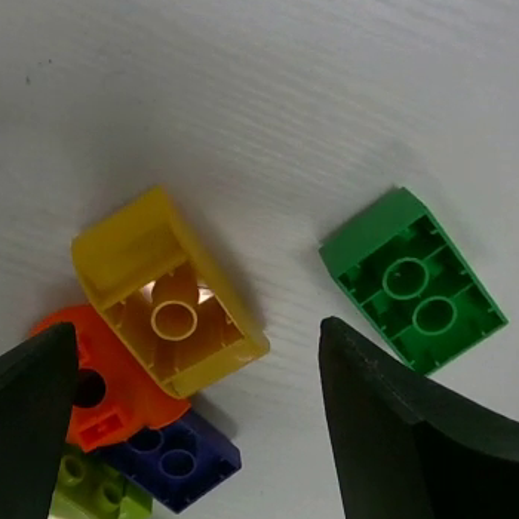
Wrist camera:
<question>To tow the green lego near x=395, y=261 farther from the purple-blue brick near x=183, y=460, which way should the robot drag it, right or left?</question>
<answer>right</answer>
<question>Along the image's horizontal, which way should someone push the purple-blue brick near x=183, y=460 to move it toward the green lego near x=395, y=261, left or right?</question>
<answer>right</answer>
<question>Using screen coordinates where y increases downward, is the dy needed to move a cursor from the green lego near x=395, y=261 to the purple-blue brick near x=183, y=460 negative or positive?</question>
<answer>positive</answer>
